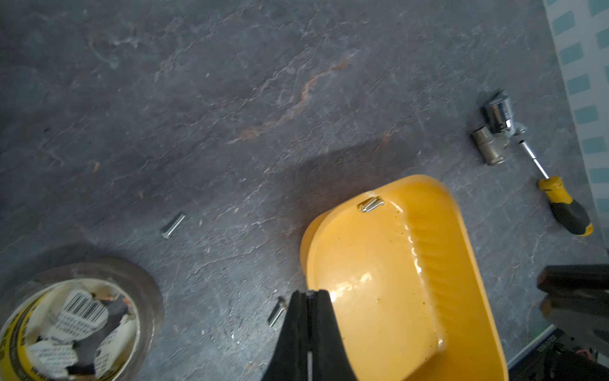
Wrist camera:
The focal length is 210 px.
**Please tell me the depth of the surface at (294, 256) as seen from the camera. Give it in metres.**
0.222 m

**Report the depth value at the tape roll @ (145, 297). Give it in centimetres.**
16.6 cm

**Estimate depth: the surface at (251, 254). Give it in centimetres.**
21.0 cm

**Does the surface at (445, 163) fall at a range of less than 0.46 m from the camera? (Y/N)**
Y

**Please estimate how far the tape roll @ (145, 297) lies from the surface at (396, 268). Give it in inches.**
9.9 in

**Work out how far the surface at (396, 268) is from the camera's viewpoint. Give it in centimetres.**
25.5 cm

